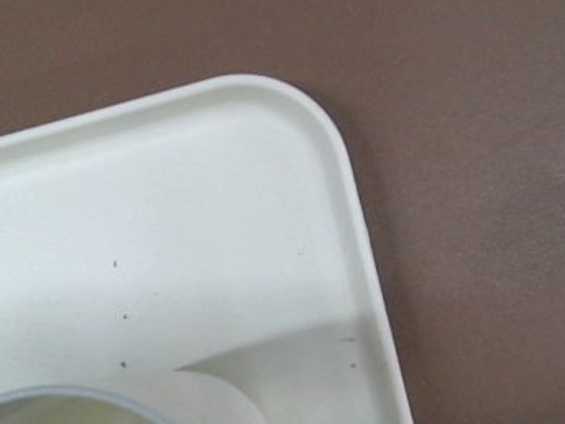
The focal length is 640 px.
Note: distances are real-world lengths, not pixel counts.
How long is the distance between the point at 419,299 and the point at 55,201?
0.120 metres

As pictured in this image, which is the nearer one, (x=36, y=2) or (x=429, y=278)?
(x=429, y=278)

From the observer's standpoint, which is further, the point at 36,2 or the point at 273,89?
the point at 36,2

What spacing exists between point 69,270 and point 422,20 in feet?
0.448

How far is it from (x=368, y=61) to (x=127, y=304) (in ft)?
0.353

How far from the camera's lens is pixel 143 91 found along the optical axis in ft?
0.692

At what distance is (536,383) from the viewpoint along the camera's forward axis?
18.6 cm

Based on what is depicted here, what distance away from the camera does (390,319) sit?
19.4cm

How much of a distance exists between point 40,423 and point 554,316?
0.151 meters

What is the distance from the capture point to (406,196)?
197 mm

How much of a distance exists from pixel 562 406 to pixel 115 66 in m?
0.177

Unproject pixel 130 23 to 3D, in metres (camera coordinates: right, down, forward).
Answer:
(-0.049, -0.060, 0.213)

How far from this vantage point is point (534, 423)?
185 mm

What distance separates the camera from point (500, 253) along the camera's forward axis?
191 mm

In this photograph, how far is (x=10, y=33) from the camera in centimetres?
21.9

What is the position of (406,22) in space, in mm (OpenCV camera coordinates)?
(39, -59, 201)

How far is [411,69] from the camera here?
0.200 m

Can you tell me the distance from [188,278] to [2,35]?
0.102 meters

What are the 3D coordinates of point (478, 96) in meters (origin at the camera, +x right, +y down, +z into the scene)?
(0.061, -0.036, 0.196)

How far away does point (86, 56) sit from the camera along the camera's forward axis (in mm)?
214
